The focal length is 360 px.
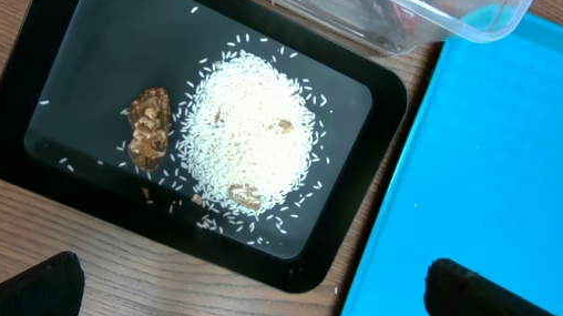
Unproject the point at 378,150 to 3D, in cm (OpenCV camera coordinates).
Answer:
(7.8, -0.6, 29.8)

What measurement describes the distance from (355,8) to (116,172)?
0.228 metres

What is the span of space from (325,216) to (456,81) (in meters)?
0.162

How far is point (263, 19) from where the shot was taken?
0.277m

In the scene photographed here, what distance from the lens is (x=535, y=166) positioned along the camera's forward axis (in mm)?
343

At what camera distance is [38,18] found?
23.0 cm

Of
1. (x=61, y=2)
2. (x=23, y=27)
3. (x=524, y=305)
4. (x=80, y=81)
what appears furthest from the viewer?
(x=80, y=81)

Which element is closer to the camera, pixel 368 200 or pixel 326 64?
pixel 326 64

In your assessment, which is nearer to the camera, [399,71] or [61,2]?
[61,2]

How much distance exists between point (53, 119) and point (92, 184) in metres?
0.059

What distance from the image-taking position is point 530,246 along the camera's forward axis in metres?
0.355

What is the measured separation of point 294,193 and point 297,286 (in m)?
0.076

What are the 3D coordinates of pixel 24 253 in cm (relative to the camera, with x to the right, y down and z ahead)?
(-21.2, 7.9, 28.4)

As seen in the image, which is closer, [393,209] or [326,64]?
[326,64]

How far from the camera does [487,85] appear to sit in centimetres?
32.3

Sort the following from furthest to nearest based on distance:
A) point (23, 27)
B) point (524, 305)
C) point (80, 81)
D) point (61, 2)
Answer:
point (80, 81)
point (61, 2)
point (23, 27)
point (524, 305)

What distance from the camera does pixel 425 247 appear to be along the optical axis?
13.32 inches

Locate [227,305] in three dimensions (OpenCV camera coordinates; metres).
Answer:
(-0.048, 0.130, 0.320)

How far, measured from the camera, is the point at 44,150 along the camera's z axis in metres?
0.271

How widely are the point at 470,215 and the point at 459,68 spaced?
0.133 m

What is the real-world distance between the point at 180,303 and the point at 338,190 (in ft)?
0.555

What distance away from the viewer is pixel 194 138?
28.7 cm

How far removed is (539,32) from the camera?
31.1 centimetres
